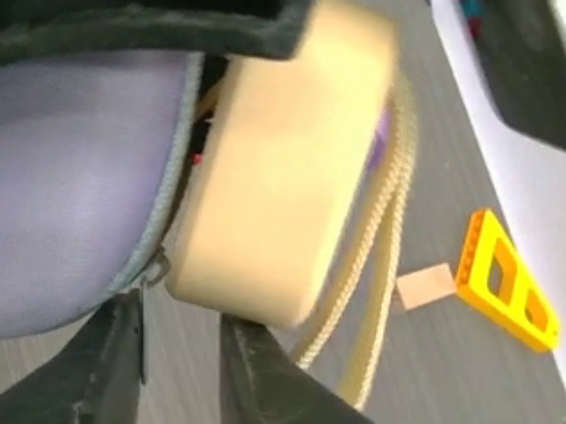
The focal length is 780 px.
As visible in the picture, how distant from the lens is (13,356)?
36.0 centimetres

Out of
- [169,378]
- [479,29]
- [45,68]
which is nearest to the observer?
[45,68]

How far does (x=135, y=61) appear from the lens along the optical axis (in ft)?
0.354

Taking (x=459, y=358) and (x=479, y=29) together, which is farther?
(x=459, y=358)

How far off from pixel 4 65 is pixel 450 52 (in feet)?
2.429

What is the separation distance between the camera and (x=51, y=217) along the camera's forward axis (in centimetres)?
11.3

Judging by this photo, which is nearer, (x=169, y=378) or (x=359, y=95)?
(x=359, y=95)

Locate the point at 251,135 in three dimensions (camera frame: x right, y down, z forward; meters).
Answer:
(-0.005, -0.011, 0.114)

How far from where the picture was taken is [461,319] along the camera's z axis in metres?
0.641

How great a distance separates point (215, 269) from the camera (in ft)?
0.388

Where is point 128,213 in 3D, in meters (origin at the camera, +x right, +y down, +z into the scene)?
(-0.024, 0.000, 0.115)

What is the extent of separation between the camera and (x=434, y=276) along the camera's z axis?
2.015 feet

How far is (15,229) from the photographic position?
4.43 inches

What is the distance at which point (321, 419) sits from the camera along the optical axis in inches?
3.61

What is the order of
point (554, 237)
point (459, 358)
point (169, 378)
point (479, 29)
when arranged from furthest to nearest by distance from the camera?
point (554, 237)
point (459, 358)
point (169, 378)
point (479, 29)

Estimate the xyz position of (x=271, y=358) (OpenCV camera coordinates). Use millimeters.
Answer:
(-2, 21, 112)

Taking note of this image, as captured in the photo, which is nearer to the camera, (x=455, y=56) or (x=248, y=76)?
(x=248, y=76)

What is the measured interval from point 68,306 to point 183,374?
318mm

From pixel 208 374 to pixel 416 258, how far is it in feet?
0.801

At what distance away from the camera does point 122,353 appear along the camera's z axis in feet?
0.382

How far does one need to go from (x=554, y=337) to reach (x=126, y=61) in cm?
66.9

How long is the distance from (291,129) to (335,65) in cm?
1.1
